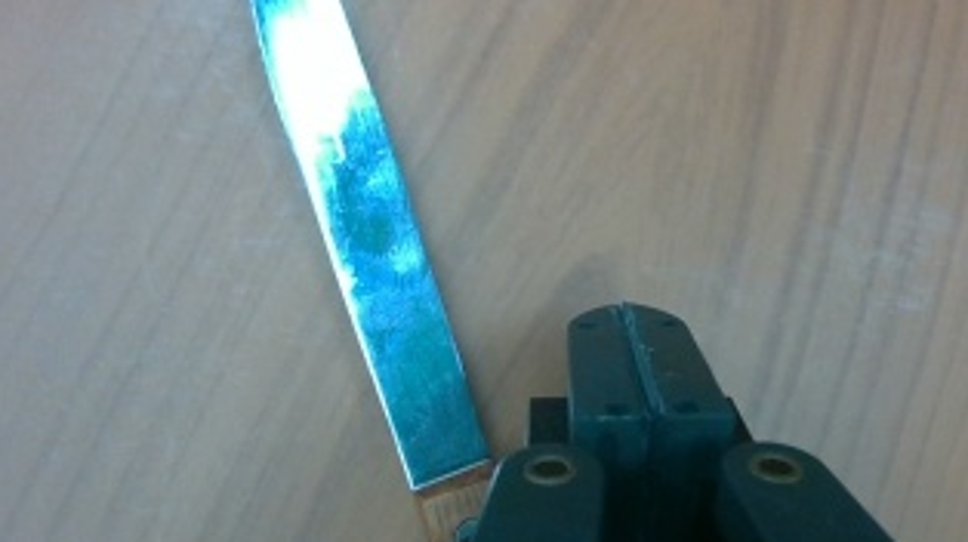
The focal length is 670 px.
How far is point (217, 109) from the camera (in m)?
0.12
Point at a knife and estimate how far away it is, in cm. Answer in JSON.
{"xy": [328, 109], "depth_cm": 11.9}
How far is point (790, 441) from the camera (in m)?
0.13
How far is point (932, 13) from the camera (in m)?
0.14
